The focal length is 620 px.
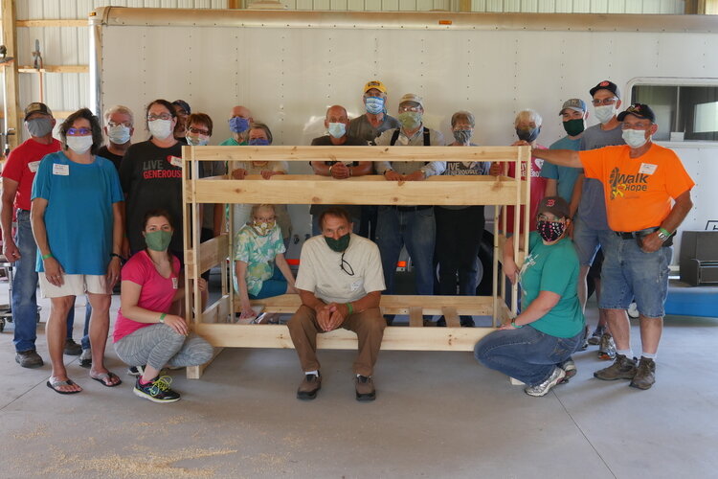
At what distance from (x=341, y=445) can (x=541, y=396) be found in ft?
4.98

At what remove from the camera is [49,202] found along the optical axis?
13.4 feet

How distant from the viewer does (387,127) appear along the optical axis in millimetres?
5500

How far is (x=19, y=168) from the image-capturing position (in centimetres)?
462

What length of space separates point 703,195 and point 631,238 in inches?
98.2

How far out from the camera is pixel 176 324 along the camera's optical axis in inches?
159

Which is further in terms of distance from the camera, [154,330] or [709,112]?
[709,112]

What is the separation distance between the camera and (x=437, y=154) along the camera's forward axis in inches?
166

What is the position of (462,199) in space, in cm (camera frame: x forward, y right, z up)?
(421, 70, 27)

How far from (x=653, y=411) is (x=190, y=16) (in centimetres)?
525

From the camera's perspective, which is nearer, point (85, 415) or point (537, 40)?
point (85, 415)

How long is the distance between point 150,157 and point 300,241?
2.19 m

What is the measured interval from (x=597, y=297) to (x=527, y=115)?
1.83 meters

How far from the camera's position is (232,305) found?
5371mm

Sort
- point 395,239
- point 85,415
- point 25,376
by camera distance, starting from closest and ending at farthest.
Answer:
point 85,415
point 25,376
point 395,239

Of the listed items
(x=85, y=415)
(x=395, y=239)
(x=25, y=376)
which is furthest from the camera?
(x=395, y=239)

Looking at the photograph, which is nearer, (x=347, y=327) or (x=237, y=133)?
(x=347, y=327)

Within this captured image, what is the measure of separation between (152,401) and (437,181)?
7.72 feet

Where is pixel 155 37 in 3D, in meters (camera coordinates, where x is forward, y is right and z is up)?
(6.12, -2.00, 1.98)

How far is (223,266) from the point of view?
5.36 metres

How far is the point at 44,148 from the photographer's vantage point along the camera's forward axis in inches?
187

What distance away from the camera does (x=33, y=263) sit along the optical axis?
15.6 feet

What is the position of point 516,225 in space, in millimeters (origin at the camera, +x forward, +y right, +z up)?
(4215, 1064, 94)
